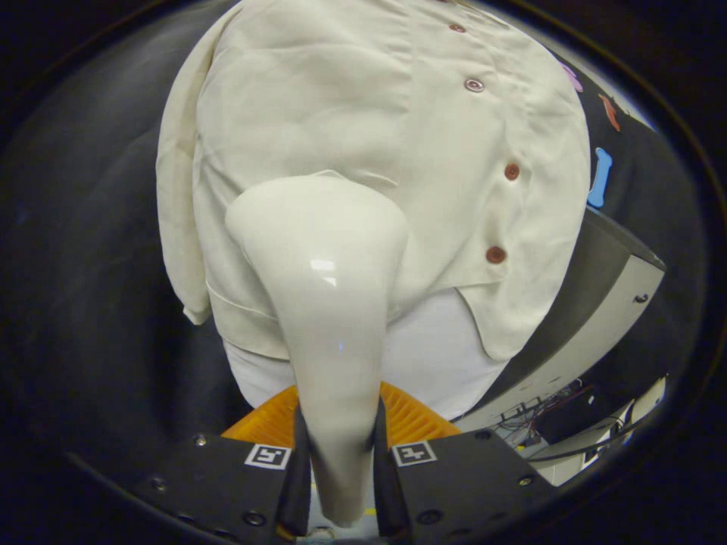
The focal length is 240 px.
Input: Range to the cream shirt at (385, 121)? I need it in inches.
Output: 4.4 in.
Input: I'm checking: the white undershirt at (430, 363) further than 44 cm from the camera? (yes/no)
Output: No.
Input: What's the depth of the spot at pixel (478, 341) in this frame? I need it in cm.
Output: 21.1 cm.
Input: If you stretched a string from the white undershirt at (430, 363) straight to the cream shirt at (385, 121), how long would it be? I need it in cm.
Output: 23.1 cm.
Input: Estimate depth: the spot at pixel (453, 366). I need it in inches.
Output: 8.8 in.
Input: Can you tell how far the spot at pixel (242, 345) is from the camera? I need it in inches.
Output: 7.3 in.
